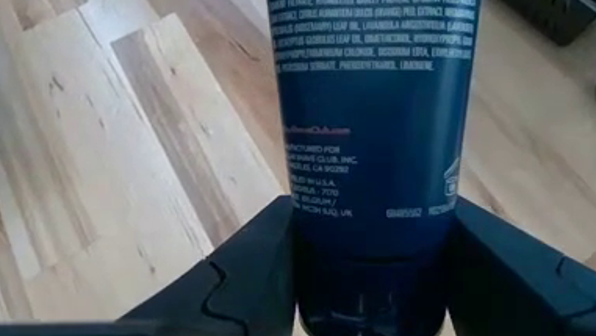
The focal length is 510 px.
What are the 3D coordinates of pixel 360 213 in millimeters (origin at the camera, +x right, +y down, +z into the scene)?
(11, 8, 86)

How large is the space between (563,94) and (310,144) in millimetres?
240

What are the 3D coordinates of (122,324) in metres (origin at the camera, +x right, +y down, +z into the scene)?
(-0.013, 0.011, 0.038)

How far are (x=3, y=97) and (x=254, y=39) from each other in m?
0.150

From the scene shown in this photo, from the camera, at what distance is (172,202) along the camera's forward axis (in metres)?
0.269

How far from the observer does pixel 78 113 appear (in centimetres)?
29.5

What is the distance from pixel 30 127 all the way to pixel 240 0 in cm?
14.3

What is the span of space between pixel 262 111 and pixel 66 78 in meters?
0.121

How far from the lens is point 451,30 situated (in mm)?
76

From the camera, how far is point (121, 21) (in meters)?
0.318

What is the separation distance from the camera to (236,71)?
0.296m

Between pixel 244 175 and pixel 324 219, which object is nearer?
pixel 324 219

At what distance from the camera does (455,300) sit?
0.091 m

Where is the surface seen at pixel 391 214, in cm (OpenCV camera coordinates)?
(1.6, 0.8, 8.5)

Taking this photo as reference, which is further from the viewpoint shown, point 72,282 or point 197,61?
point 197,61

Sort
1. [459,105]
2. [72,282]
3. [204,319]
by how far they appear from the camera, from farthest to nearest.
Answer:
[72,282] → [459,105] → [204,319]

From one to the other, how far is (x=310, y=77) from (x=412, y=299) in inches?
1.70

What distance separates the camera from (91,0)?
0.326 m

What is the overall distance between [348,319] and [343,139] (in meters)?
0.033

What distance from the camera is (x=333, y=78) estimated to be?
8.0cm

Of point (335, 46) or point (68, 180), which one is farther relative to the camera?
point (68, 180)

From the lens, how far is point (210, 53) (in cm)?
30.3

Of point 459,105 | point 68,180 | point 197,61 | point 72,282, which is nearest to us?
point 459,105
